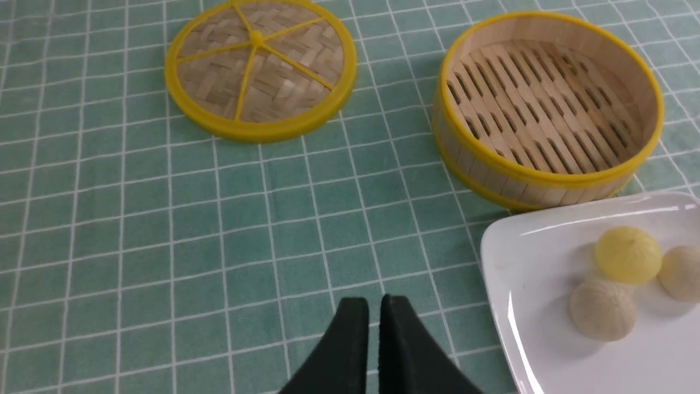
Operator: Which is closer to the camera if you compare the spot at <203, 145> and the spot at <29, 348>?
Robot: The spot at <29, 348>.
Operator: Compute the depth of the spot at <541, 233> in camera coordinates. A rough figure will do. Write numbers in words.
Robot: Four hundred eighty-nine millimetres.
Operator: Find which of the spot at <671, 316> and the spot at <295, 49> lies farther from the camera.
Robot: The spot at <295, 49>.
